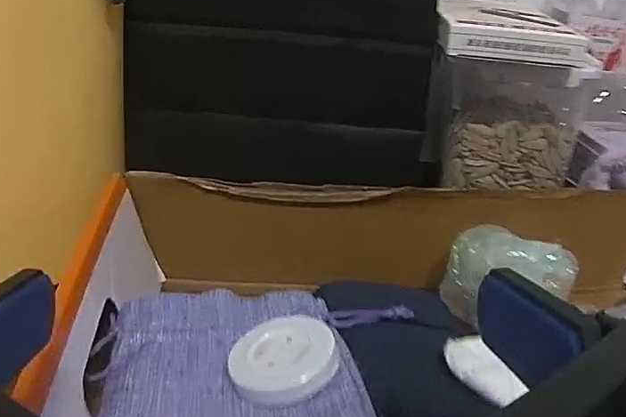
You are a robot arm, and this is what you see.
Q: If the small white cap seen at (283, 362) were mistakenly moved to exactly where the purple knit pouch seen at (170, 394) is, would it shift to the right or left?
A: Left.
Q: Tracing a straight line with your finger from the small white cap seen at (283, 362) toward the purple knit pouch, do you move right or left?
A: Left.
